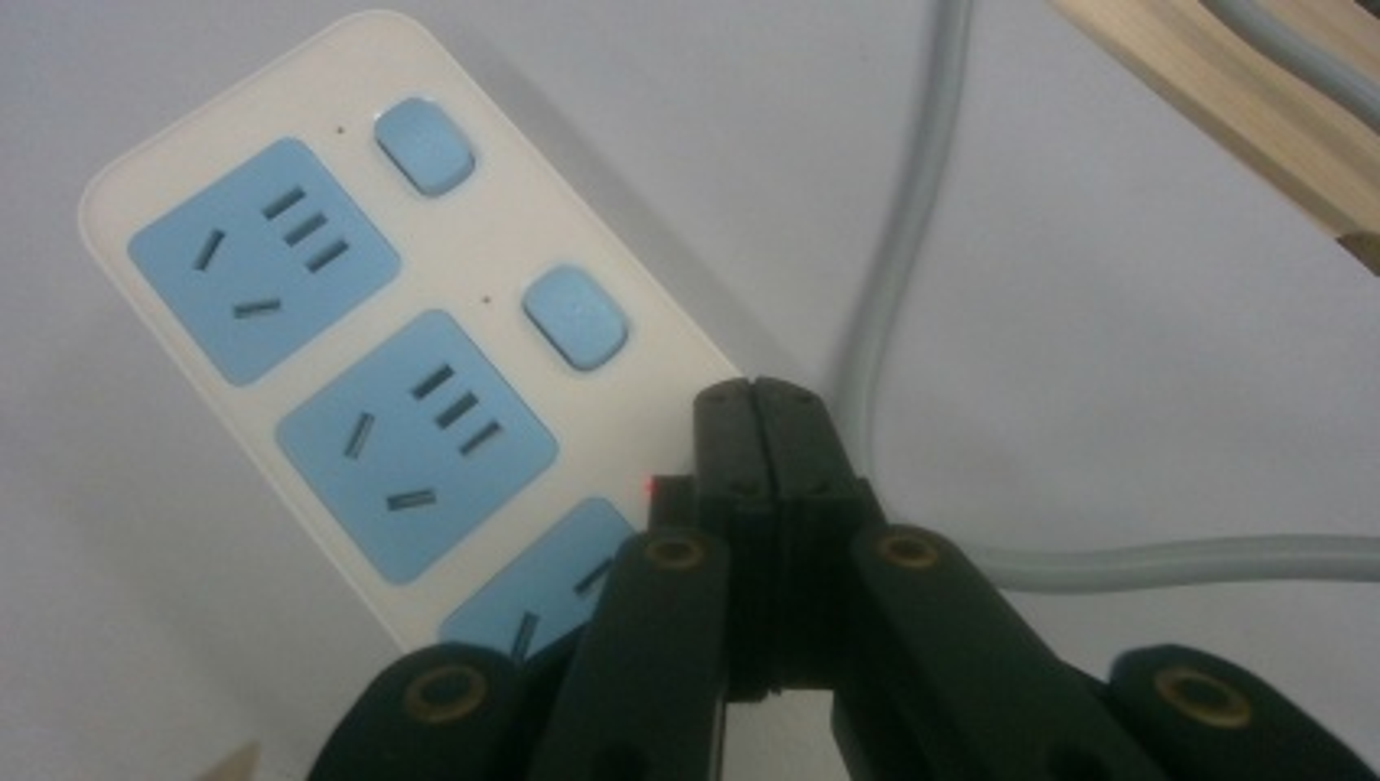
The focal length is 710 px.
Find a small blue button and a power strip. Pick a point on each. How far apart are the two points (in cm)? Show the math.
Small blue button: at (418, 138), depth: about 12.7 cm
Power strip: at (434, 346), depth: about 12.0 cm
Offset in the image plane: about 3.9 cm
Depth offset = 12.7 - 12.0 = 0.7 cm
Distance = sqrt(offset in the image plane^2 + depth offset^2) = sqrt(3.9^2 + 0.7^2) = 4.0 cm
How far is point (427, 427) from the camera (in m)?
0.117
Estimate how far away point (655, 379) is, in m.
0.122
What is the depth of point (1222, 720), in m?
0.052
